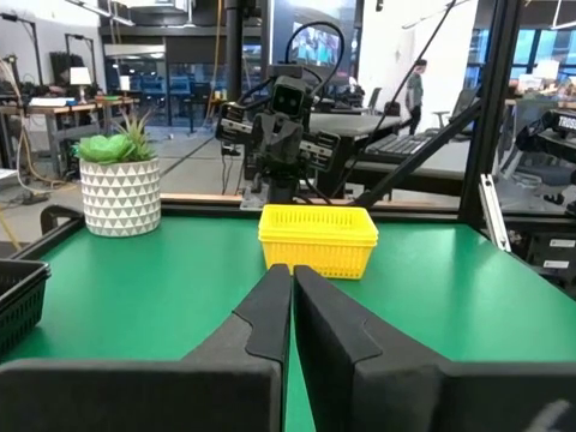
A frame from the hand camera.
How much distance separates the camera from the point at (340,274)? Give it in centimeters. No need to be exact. 54cm
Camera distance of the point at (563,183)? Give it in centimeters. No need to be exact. 385cm
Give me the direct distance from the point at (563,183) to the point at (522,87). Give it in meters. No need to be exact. 1.12m
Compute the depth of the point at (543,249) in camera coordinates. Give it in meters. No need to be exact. 0.80m
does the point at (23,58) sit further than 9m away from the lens Nope
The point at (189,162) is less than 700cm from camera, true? Yep
